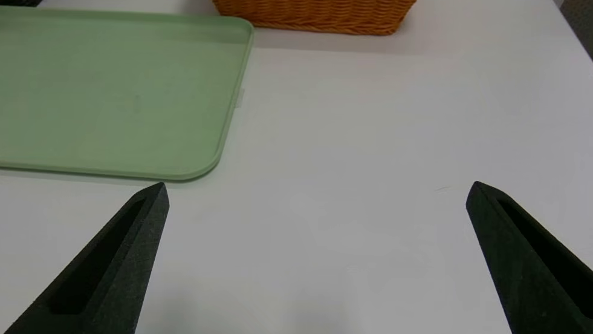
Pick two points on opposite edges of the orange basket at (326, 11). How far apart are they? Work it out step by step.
Physical span ≈ 22.4 cm
Edge pixels: (220, 13), (405, 13)
Span in the image = 405 - 220 = 185 px
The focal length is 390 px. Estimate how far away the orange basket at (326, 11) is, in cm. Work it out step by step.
Depth = focal length * physical span / span in the image = 390 * 22.4 / 185 = 47.2 cm
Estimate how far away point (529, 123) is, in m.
0.387
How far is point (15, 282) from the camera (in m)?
0.284
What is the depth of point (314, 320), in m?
0.266
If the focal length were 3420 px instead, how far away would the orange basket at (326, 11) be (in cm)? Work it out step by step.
Depth = focal length * physical span / span in the image = 3420 * 22.4 / 185 = 414.1 cm
